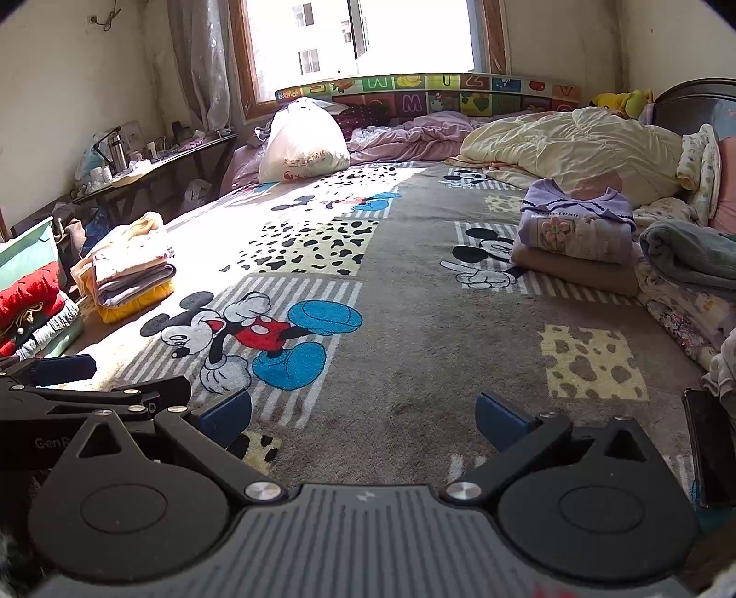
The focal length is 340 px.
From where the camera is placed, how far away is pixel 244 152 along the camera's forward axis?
1.54 meters

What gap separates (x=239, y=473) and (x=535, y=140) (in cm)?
118.3

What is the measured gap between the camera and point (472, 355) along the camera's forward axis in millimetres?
406

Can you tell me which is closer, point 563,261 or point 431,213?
point 563,261

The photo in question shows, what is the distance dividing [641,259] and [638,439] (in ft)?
1.74

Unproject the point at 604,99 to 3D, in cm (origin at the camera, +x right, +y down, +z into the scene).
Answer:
(122.0, -107.1, 115.6)

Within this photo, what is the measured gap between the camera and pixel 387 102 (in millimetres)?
1627

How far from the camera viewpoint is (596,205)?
49.8 cm

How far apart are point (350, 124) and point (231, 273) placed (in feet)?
3.93

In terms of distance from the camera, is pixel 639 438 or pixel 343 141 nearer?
pixel 639 438

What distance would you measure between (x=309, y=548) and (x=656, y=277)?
0.60 m

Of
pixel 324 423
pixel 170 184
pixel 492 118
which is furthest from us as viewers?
pixel 170 184

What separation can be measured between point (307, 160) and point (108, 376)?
1066 mm

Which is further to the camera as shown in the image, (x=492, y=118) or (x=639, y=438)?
(x=492, y=118)

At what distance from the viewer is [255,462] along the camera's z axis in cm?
32.1

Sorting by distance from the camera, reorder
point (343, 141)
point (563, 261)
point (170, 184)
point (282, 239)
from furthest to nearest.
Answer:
point (170, 184)
point (343, 141)
point (282, 239)
point (563, 261)

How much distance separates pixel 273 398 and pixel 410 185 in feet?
2.88

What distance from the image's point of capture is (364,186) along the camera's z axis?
1.08 meters

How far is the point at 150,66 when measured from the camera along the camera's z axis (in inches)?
64.19

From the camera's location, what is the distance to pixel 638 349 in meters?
0.36

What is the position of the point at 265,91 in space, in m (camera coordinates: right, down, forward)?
(-0.613, -1.367, 1.756)

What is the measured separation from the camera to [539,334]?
0.42m

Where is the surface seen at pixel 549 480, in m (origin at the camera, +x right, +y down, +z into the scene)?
(0.037, 0.033, 0.054)
